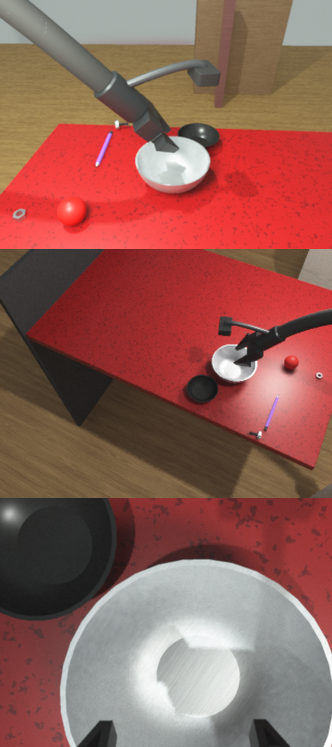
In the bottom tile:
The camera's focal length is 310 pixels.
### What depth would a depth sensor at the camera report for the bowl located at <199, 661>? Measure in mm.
Close to 216 mm.

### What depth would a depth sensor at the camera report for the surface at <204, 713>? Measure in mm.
Close to 218 mm.

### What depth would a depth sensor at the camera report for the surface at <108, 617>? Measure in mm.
Close to 182 mm.

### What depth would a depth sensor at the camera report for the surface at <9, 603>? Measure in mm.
Close to 208 mm.

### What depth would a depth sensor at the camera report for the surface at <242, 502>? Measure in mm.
Close to 211 mm.

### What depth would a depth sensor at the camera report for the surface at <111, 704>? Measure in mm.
Close to 205 mm.

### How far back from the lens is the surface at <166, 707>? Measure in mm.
About 220 mm from the camera.

